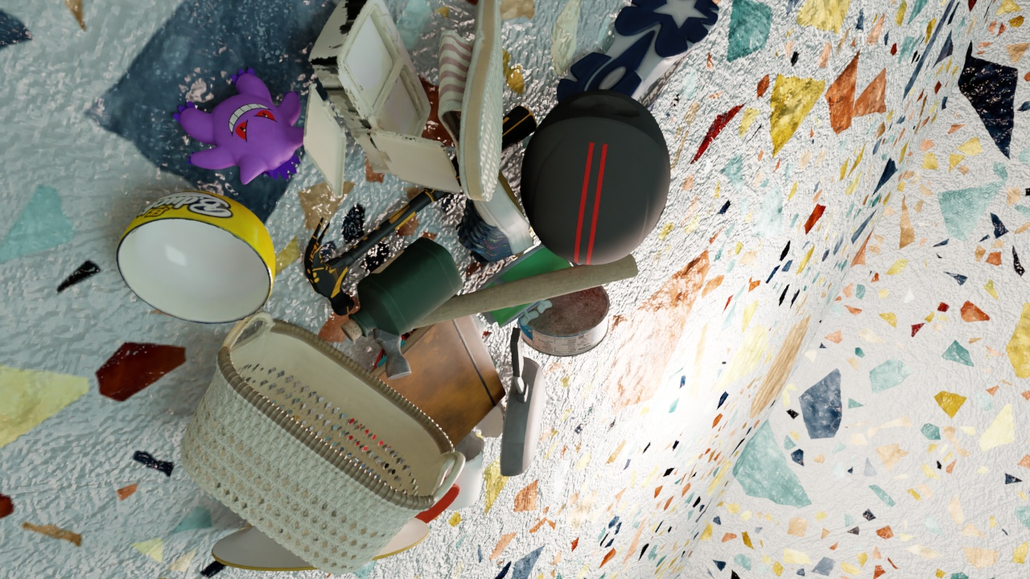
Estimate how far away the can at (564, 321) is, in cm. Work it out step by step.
Edges: (519, 327), (609, 304)
Actual span ≈ 13.1 cm
Apparent span = √((609 - 519)² + (327 - 304)²) = 93 px
Focal length ≈ 740 px
Distance = focal length × actual span / apparent span = 740 × 13.1 / 93 = 104.2 cm
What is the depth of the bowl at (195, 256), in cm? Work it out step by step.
Edges: (116, 256), (276, 257)
Actual span ≈ 13.1 cm
Apparent span = √((276 - 116)² + (257 - 256)²) = 160 px
Distance = focal length × actual span / apparent span = 740 × 13.1 / 160 = 60.6 cm
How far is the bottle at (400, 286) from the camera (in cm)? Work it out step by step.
Edges: (357, 325), (452, 257)
Actual span ≈ 12.3 cm
Apparent span = √((452 - 357)² + (325 - 257)²) = 117 px
Distance = focal length × actual span / apparent span = 740 × 12.3 / 117 = 77.8 cm
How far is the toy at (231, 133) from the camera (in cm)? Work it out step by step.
Edges: (173, 116), (299, 116)
Actual span ≈ 10.1 cm
Apparent span = 299 - 173 = 126 px
Distance = focal length × actual span / apparent span = 740 × 10.1 / 126 = 59.3 cm
